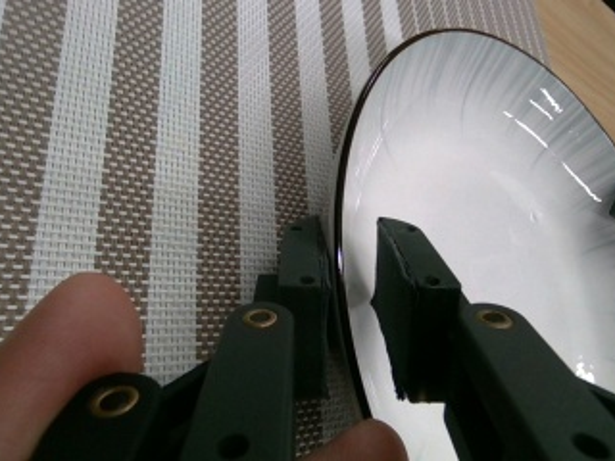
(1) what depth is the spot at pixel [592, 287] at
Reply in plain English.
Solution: 18.0 cm from the camera.
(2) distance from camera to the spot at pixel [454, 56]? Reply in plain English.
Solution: Depth: 13.8 cm.
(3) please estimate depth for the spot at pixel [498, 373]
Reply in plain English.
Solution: 5.6 cm, roughly.
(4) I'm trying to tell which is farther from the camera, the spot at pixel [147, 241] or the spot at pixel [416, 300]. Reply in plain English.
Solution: The spot at pixel [147, 241] is more distant.
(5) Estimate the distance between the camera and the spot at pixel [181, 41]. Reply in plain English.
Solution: Its depth is about 11.6 cm.
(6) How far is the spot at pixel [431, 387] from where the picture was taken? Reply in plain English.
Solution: Approximately 7.8 cm.
